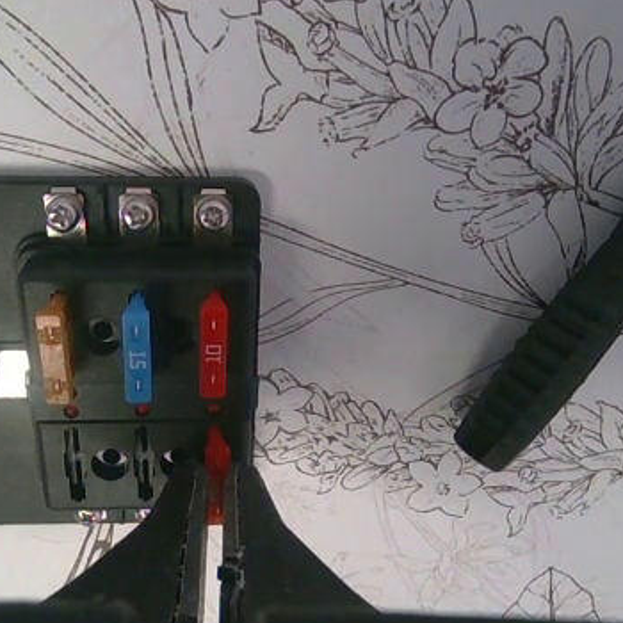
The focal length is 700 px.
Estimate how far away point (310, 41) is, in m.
0.136
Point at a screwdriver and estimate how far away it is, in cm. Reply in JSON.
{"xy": [566, 340], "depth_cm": 15.0}
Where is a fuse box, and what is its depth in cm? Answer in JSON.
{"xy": [97, 299], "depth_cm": 13.4}
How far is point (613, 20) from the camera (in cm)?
13.7
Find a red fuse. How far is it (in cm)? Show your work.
Pixel: (214, 312)
Endpoints: (214, 292), (214, 397)
Span in pixels = 397 − 292 = 105 px
Real span ≈ 2.1 cm
Distance = focal length × real span ÷ span in pixels = 700 × 2.1 ÷ 105 = 14.0 cm
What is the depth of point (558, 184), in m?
0.151
